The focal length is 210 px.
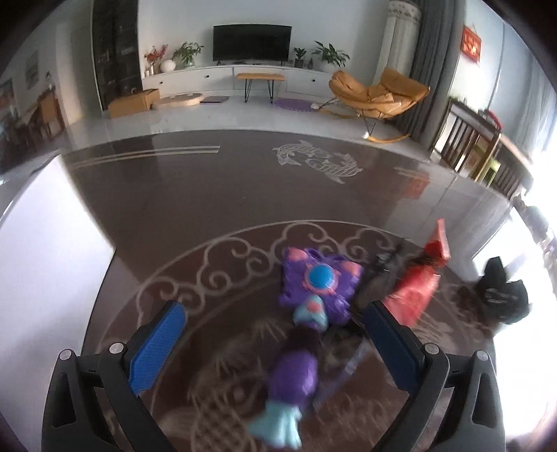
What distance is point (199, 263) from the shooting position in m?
0.149

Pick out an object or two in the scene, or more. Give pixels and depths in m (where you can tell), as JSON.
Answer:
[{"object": "white board", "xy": [41, 243]}, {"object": "red foil package", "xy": [417, 288], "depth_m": 0.119}]

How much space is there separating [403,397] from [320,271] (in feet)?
0.357

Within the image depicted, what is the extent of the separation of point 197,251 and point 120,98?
112.81 inches

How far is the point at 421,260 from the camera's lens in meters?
0.153

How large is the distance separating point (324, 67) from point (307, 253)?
2674 mm

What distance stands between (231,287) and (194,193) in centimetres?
10.8

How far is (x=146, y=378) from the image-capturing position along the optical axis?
0.201 ft

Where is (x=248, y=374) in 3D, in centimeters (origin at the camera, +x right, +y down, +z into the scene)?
(-1.4, 7.7, 10.6)

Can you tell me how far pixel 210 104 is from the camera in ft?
5.959

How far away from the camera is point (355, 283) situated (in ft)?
0.410

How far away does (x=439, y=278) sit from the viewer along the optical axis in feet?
0.508

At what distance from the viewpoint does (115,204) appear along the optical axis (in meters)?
0.181

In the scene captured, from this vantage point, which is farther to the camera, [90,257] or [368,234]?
[368,234]

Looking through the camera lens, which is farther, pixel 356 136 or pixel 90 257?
pixel 356 136

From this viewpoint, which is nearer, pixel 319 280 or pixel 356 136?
pixel 319 280

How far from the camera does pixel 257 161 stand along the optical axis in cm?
23.7

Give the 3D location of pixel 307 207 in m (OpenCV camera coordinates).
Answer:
(0.032, -0.032, 0.195)
